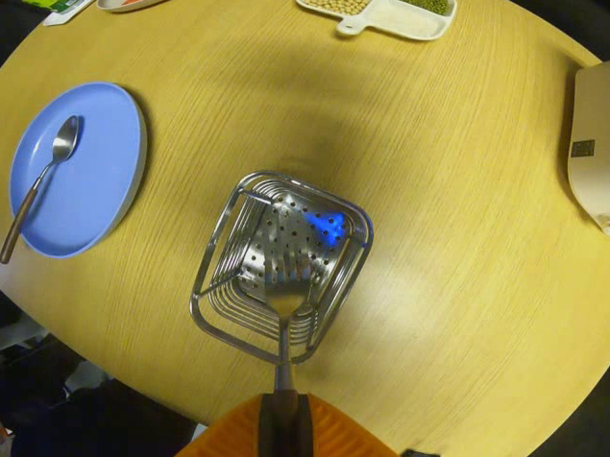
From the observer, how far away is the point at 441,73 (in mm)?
250

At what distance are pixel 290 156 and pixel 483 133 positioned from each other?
177mm

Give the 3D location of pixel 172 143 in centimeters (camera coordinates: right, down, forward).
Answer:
(-12.0, -9.5, 26.5)

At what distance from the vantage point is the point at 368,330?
0.241m

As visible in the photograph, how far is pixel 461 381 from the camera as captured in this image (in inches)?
9.11

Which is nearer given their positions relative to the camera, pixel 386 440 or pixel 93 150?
pixel 386 440

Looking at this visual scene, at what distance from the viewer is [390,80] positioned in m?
0.253

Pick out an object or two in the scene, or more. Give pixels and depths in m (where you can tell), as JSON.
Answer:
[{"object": "blue plate", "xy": [104, 180], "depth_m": 0.266}, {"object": "wire cutlery holder", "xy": [339, 280]}, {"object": "wooden table", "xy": [454, 237], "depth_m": 0.239}]

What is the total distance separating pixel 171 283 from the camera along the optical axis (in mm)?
263

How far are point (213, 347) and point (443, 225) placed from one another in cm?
23.5

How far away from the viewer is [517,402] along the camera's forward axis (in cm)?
22.3

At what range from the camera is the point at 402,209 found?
9.61 inches

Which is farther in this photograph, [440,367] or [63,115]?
[63,115]

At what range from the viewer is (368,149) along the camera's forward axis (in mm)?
249

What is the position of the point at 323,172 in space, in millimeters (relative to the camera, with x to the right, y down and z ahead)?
(15, -52, 251)

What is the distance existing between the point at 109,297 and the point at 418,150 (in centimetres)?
33.2
